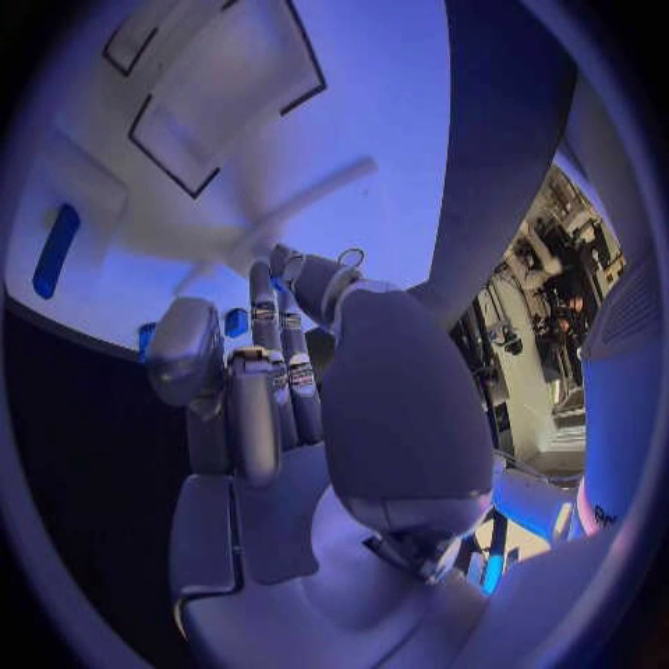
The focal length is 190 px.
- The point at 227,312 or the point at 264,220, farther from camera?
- the point at 227,312
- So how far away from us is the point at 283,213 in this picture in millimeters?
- 102 mm
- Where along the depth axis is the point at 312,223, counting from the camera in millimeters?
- 111 mm
